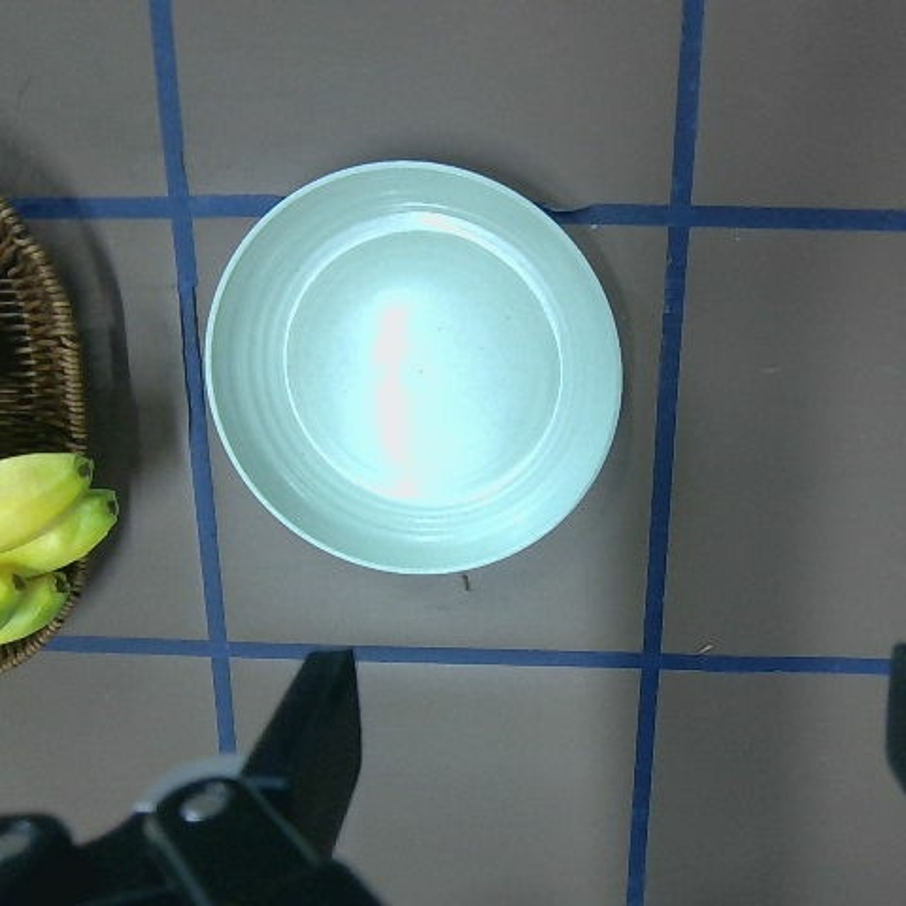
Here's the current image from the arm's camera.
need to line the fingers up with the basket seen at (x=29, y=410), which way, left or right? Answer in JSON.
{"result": "left"}
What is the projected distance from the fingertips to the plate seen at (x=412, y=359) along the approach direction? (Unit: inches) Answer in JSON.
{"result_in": 11.1}
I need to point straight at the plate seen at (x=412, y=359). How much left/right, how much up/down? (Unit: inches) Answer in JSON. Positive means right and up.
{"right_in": -3.5, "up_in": 1.0}
